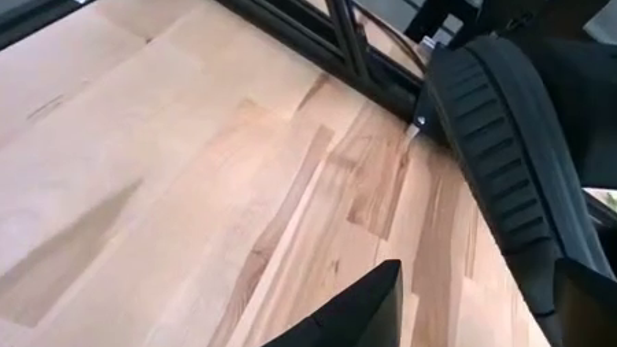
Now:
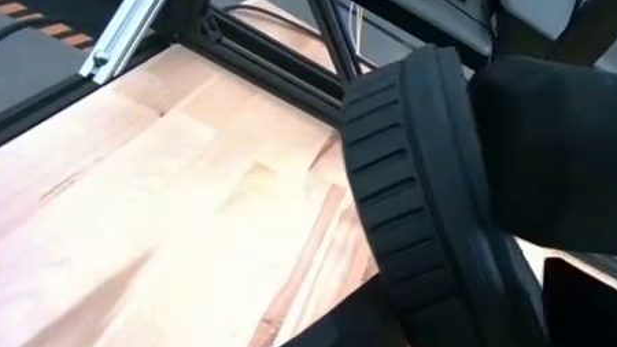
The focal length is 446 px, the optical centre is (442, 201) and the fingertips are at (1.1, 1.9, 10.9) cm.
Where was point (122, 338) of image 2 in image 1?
[117, 261]
